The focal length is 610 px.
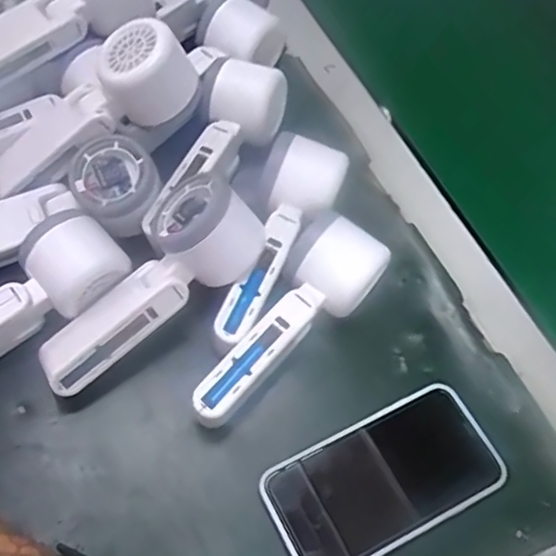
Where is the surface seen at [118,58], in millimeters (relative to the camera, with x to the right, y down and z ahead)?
(-105, -144, 398)

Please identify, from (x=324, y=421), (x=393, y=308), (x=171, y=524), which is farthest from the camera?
(x=393, y=308)

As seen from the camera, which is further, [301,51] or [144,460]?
[301,51]

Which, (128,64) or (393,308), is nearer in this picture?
(128,64)

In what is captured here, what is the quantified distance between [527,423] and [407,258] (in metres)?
0.139

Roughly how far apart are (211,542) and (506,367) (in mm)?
231

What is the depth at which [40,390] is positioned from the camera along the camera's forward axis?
0.386 metres

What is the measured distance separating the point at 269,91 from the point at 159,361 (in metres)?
0.214

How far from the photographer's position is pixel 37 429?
378 millimetres

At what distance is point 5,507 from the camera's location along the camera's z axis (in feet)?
1.174

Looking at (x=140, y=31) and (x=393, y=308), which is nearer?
(x=140, y=31)

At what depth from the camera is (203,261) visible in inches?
15.46

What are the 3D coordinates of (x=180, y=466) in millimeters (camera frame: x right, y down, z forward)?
(-62, 121, 380)

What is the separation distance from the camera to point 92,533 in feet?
1.182

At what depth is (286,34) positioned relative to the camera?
1.701ft

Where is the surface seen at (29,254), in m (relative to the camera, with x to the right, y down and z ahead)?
(-0.160, -0.015, 0.381)

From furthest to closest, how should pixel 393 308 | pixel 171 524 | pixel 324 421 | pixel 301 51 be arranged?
1. pixel 301 51
2. pixel 393 308
3. pixel 324 421
4. pixel 171 524

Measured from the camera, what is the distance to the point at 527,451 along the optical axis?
0.405 metres

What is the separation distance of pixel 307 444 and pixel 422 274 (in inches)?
6.08

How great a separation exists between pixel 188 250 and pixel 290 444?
5.55 inches

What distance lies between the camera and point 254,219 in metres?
0.399

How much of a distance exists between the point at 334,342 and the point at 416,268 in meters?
0.086

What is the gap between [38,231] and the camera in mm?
380
